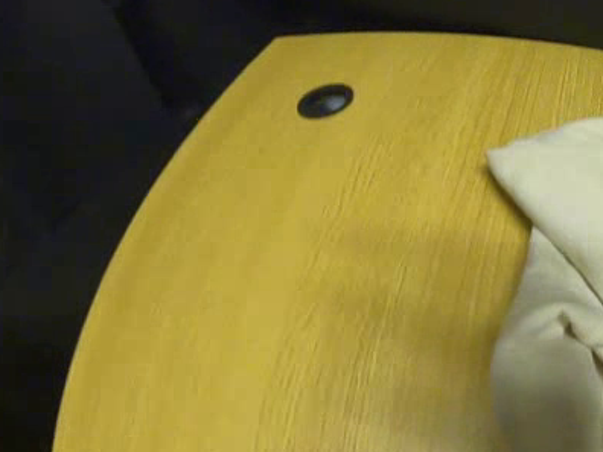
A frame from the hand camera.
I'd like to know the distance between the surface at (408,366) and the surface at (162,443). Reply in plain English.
0.152 meters or so.
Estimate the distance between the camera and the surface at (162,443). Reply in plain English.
Depth: 0.244 meters.
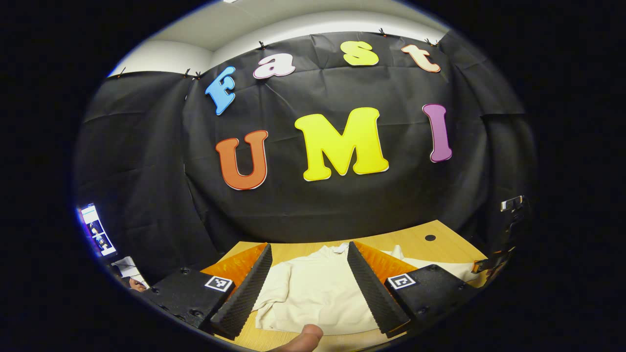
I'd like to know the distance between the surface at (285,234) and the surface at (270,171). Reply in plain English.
0.351 meters or so.
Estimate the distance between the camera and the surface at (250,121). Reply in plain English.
Depth: 0.650 meters.
